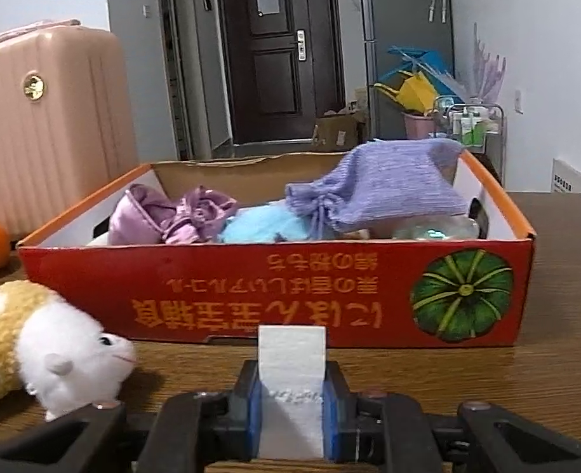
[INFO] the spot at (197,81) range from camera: 149 in.
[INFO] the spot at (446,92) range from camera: 91 in.
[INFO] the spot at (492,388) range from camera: 9 in.
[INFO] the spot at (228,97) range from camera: 185 in.
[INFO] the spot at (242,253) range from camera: 10 in.
